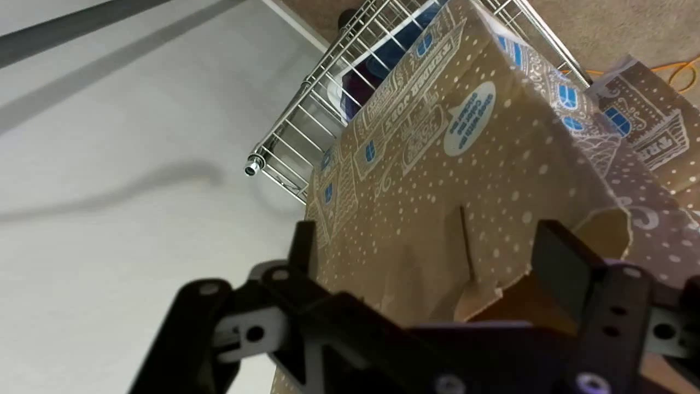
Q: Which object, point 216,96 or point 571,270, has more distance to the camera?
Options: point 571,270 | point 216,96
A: point 216,96
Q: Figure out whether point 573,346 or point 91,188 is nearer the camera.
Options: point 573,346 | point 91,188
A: point 573,346
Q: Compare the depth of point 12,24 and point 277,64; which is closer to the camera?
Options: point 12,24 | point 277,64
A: point 12,24
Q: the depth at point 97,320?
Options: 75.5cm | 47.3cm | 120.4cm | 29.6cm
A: 47.3cm
